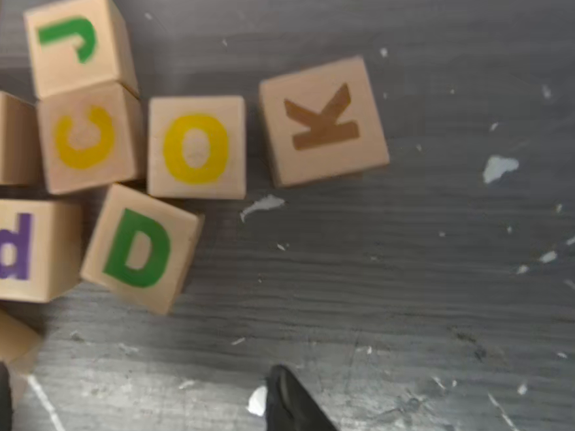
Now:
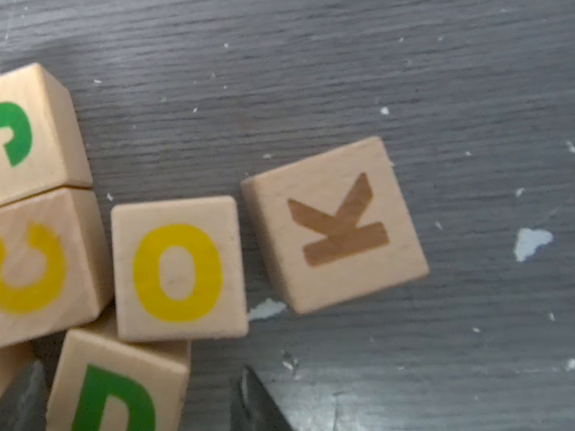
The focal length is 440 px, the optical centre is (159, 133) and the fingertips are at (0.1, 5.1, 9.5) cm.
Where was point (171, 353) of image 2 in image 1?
[186, 208]
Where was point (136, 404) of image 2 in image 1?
[157, 238]
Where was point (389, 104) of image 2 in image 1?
[388, 46]
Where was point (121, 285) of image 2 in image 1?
[153, 155]
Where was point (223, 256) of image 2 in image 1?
[231, 139]
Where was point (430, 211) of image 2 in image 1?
[412, 136]
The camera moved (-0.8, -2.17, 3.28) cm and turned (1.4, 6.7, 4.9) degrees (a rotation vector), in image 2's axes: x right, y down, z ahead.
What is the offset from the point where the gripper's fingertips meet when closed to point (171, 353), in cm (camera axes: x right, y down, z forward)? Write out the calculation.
Match in image 1: (186, 208)
Lens distortion: small
Corrected for the turn = (186, 208) rotated by (-1.4, -6.7, -4.9) degrees = (141, 219)
Parallax in y = 219 - 353 = -134 px
Pixels from centre = 219 - 133 = 86 px
Depth = (focal length × move down - pixels from centre × move ahead) / parallax = (440 × (-2.17) - 86 × 3.28) / (-134) = (-954.8 - 282.08) / (-134) = -1236.88 / (-134) = 9.2 cm
Right of the camera ≈ 0.2 cm
Down from the camera ≈ 4.3 cm
From the fingertips = (right, down, depth) - fingertips = (0.2, 4.3, 9.2) - (0.1, 5.1, 9.5) = (0.1, -0.8, -0.3) cm
Would the fingertips close on that exact spot? yes
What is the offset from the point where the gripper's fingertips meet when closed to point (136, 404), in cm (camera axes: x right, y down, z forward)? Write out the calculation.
Match in image 1: (157, 238)
Lens distortion: small
Corrected for the turn = (157, 238) rotated by (-1.4, -6.7, -4.9) degrees = (115, 252)
Parallax in y = 252 - 404 = -152 px
Pixels from centre = 252 - 133 = 119 px
Depth = (focal length × move down - pixels from centre × move ahead) / parallax = (440 × (-2.17) - 119 × 3.28) / (-152) = (-954.8 - 390.32) / (-152) = -1345.12 / (-152) = 8.8 cm
Right of the camera ≈ -0.5 cm
Down from the camera ≈ 5.1 cm
From the fingertips = (right, down, depth) - fingertips = (-0.5, 5.1, 8.8) - (0.1, 5.1, 9.5) = (-0.6, 0.0, -0.7) cm
Would the fingertips close on that exact spot? yes
